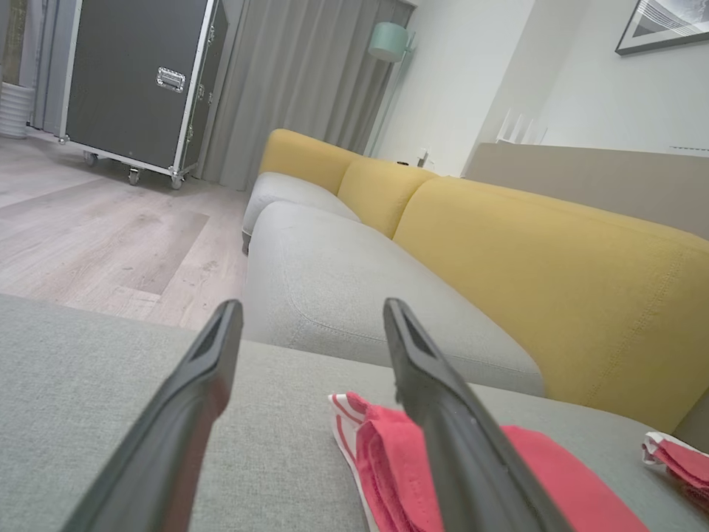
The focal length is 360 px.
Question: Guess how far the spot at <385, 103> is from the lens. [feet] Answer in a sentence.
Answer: The estimated depth of the spot at <385, 103> from the camera is 11.2 feet.

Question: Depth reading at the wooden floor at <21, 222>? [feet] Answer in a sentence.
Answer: The wooden floor at <21, 222> appears at a camera distance of 3.9 feet.

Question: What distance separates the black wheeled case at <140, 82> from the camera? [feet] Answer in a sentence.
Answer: The distance between the lens and the black wheeled case at <140, 82> is 6.7 feet.

